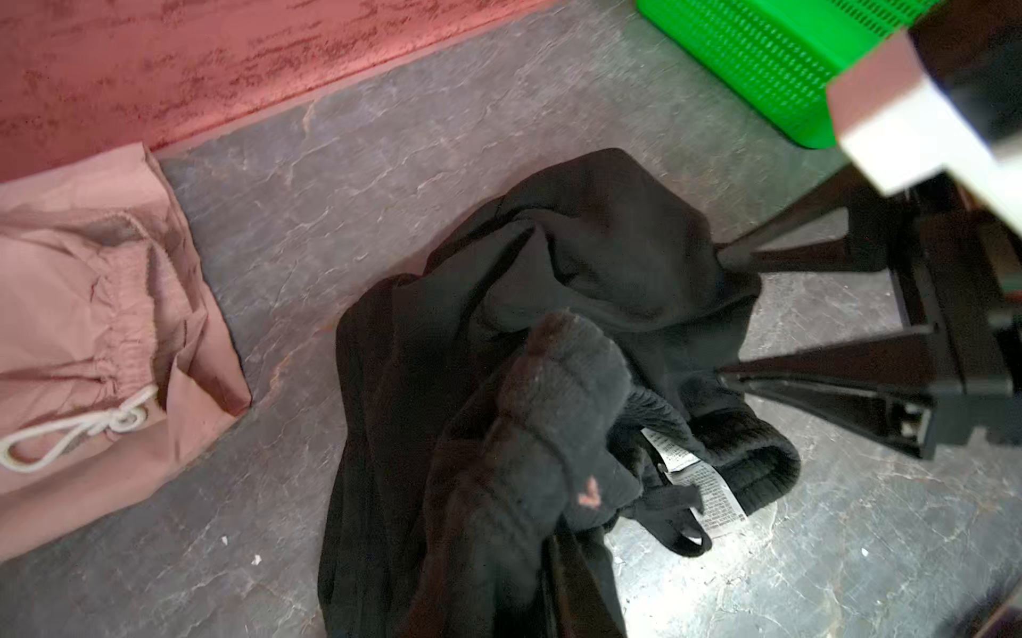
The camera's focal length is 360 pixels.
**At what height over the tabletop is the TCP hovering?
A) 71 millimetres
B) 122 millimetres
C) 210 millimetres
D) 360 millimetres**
C)

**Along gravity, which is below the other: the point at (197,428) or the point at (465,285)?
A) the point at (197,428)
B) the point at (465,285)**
A)

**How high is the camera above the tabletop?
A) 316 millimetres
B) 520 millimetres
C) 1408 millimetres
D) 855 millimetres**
A)

